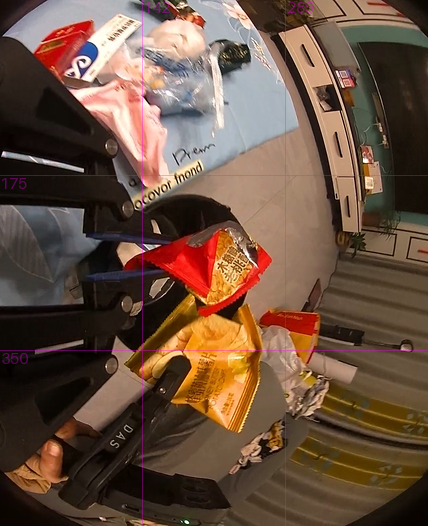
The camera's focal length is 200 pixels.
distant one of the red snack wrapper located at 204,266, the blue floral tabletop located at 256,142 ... the blue floral tabletop
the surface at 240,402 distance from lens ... 14 cm
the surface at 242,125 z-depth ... 27 cm
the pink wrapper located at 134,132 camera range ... 12 cm
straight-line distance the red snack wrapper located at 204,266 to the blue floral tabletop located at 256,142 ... 28 cm
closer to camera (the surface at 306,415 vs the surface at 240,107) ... the surface at 240,107
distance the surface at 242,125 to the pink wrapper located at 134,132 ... 21 cm
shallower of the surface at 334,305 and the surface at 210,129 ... the surface at 210,129
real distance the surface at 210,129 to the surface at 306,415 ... 136 cm
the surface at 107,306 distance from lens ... 7 cm
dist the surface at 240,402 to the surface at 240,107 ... 39 cm
